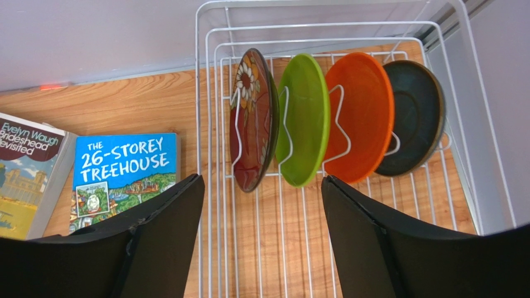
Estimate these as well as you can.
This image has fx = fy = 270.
* **end effector tip to the dark red plate seen at (258, 120) distance (mm):** 121
* **Euclidean distance to the lime green plate seen at (308, 117) from fingertips (mm):** 142
* **closest to end effector among the orange plate seen at (357, 73) and the dish rack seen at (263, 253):** orange plate
